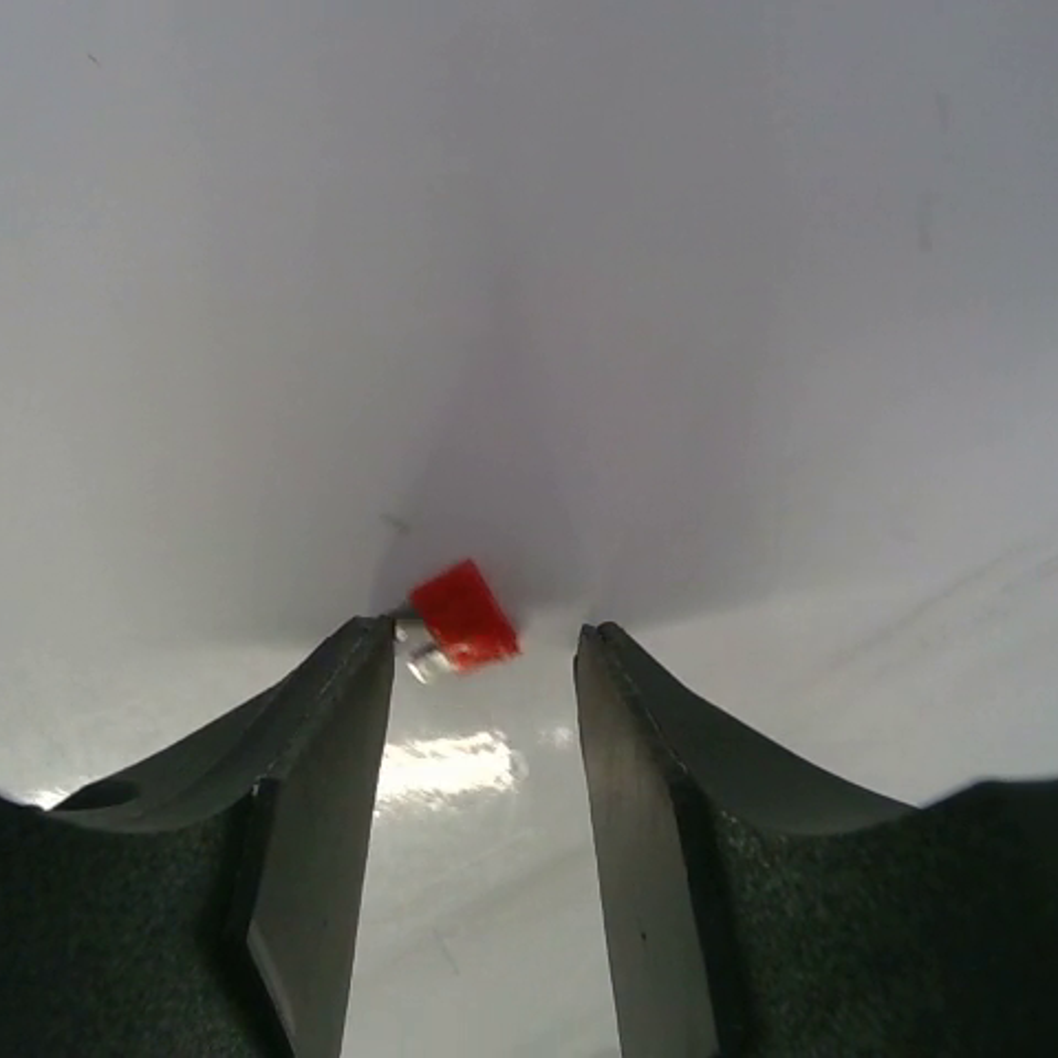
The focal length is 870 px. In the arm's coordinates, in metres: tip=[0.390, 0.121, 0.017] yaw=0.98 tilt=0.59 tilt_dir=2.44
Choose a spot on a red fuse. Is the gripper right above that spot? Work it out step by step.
Red fuse: pixel (457, 607)
Spot straight below the gripper: (466, 633)
Error right in the picture ≈ -0.001 m
Error up in the picture ≈ 0.005 m
Picture right, in the arm's axes = (cos(yaw), sin(yaw)) = (cos(0.98), sin(0.98)) = (0.557, 0.830)
Picture up, in the arm's axes = (-sin(yaw), cos(yaw)) = (-0.830, 0.557)
Move = error right · picture right + error up · picture up = -0.001 · (0.557, 0.830) + 0.005 · (-0.830, 0.557) = (-0.005, 0.002) m
Target = tip + move = (0.390, 0.121) + (-0.005, 0.002) = (0.385, 0.123) m
Length of the move = √((-0.005)² + 0.002²) = 0.005 m
Lined up (within 0.02 m)? 0.005 < 0.02, so yes
